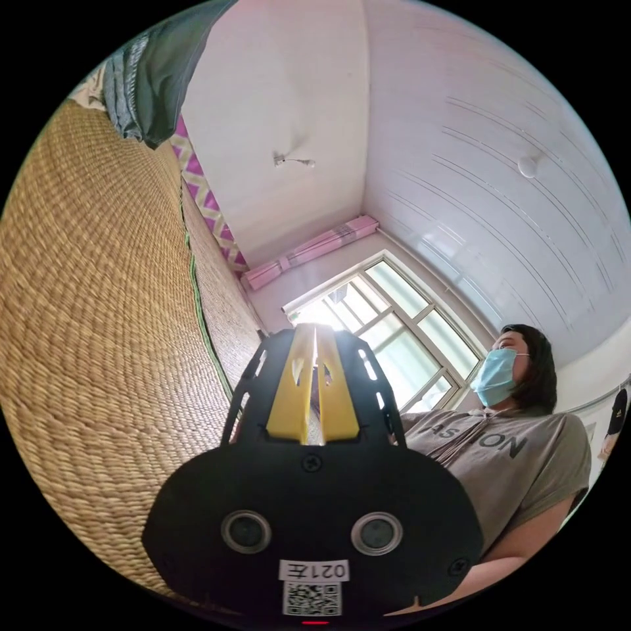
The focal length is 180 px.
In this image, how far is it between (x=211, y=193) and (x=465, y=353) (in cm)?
446.7

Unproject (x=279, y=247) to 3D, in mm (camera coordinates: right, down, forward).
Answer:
(-659, -1294, 3030)

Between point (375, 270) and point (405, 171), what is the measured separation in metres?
1.815

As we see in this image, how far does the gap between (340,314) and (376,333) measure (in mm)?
655

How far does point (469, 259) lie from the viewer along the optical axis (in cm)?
212.4

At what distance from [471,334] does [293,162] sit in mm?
3793

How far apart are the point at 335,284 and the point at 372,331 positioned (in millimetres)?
992

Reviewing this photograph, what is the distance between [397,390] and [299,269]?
2457mm

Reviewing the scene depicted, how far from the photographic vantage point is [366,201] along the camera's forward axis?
3.104 m

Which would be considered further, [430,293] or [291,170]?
[430,293]

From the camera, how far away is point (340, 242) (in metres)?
3.153

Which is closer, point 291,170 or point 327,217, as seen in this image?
point 291,170

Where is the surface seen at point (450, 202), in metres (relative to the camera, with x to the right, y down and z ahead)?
(1.816, -1.632, 1.815)

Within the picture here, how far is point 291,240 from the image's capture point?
10.000 feet

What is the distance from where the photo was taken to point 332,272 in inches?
118.64

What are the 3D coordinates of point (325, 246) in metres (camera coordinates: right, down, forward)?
(0.128, -1.303, 3.029)

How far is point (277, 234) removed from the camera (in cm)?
280.3

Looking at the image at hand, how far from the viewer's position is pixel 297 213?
105.43 inches

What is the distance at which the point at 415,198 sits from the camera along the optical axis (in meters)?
2.246

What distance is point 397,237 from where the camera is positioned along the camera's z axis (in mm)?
3114

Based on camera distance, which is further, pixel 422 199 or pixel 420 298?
pixel 420 298
